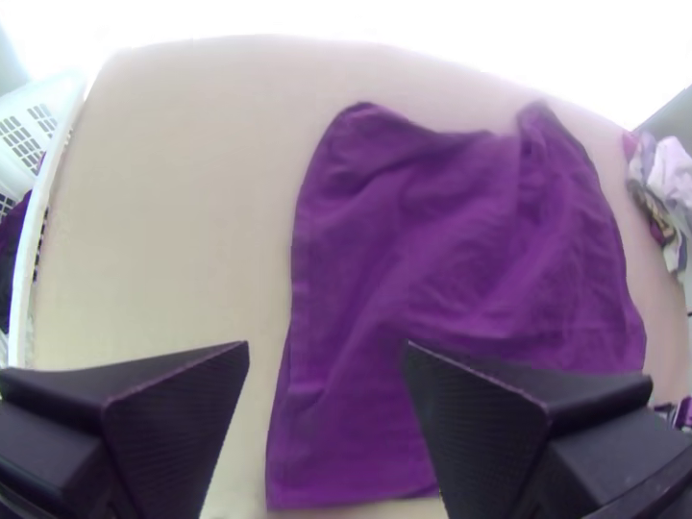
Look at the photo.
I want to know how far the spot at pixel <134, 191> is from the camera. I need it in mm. Roughly 306 mm
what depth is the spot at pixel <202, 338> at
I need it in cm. Roughly 28.2 cm
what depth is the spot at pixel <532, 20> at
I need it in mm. Roughly 560 mm
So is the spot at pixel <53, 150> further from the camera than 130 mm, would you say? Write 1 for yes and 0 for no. 1
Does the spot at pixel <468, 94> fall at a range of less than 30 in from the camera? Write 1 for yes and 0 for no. 1
